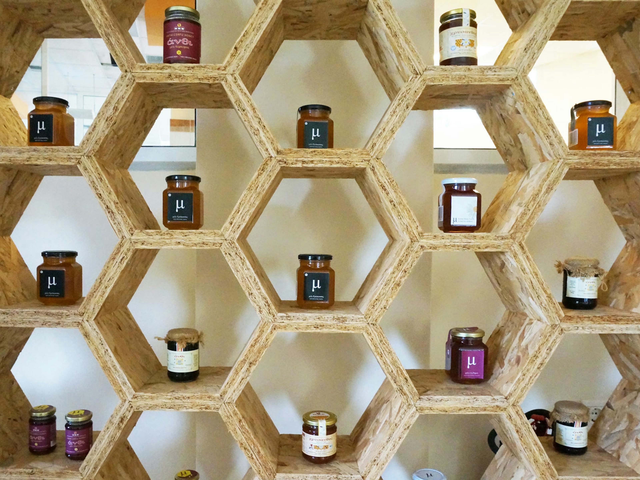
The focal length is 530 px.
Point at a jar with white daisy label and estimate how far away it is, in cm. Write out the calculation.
Position in the image: (458, 38)
Edges: (458, 64), (459, 8)
Apparent span = √((459 - 458)² + (64 - 8)²) = 56 px
Physical span ≈ 10.6 cm
Distance = focal length · physical span / apparent span = 530 · 10.6 / 56 = 100.3 cm
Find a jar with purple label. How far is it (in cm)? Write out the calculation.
Position in the image: (468, 356)
Edges: (466, 328), (470, 384)
Apparent span = √((470 - 466)² + (384 - 328)²) = 56 px
Physical span ≈ 11.0 cm
Distance = focal length · physical span / apparent span = 530 · 11.0 / 56 = 104.1 cm
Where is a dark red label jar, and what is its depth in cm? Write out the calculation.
Position in the image: (182, 35)
Edges: (181, 6), (182, 63)
Apparent span = √((182 - 181)² + (63 - 6)²) = 57 px
Physical span ≈ 10.5 cm
Distance = focal length · physical span / apparent span = 530 · 10.5 / 57 = 97.6 cm
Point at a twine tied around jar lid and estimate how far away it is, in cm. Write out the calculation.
Position in the image: (582, 268)
Edges: (555, 262), (603, 274)
Apparent span = √((603 - 555)² + (274 - 262)²) = 49 px
Physical span ≈ 9.7 cm
Distance = focal length · physical span / apparent span = 530 · 9.7 / 49 = 104.9 cm
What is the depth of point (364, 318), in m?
0.966
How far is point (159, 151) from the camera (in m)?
1.243
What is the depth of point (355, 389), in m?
1.227
